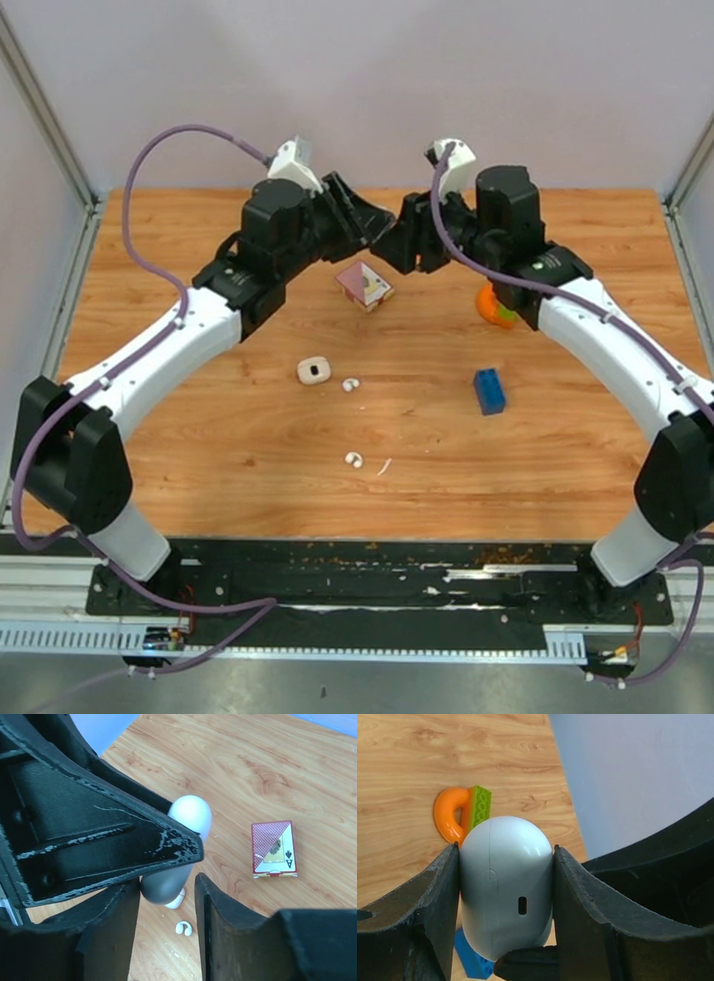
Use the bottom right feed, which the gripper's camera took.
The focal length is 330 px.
I'm wondering whether the case seen at (x=506, y=880) is less wide than 2 centimetres.
Answer: no
From the camera, how far is the case seen at (x=506, y=880)? Roughly is fine. Write numbers in words.
Answer: thirteen centimetres
How long is the case seen at (x=506, y=880)? Roughly is fine. Write numbers in words.
Answer: five centimetres
